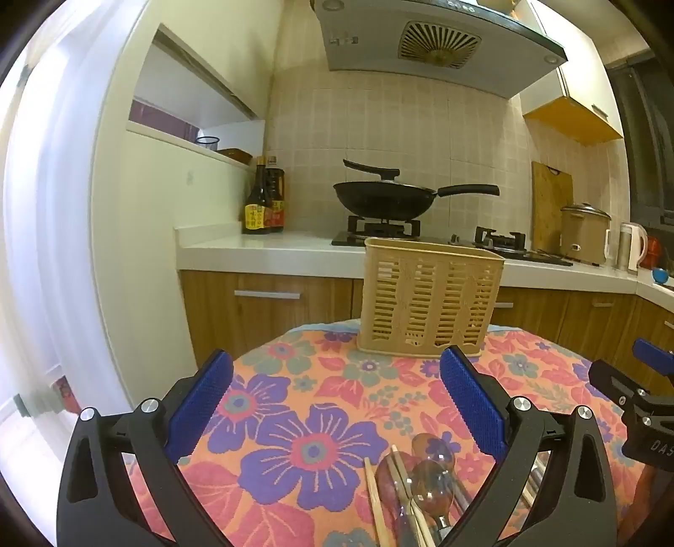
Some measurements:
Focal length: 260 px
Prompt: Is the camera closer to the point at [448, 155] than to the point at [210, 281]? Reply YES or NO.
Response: NO

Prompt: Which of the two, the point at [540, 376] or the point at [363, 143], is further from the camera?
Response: the point at [363, 143]

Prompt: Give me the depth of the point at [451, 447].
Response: about 7.0 in

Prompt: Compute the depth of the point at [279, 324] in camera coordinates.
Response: about 21.2 in

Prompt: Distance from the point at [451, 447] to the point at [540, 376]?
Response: about 7.7 in

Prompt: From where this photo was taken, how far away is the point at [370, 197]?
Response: about 26.0 in

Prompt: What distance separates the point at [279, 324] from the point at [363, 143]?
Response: about 32.4 in

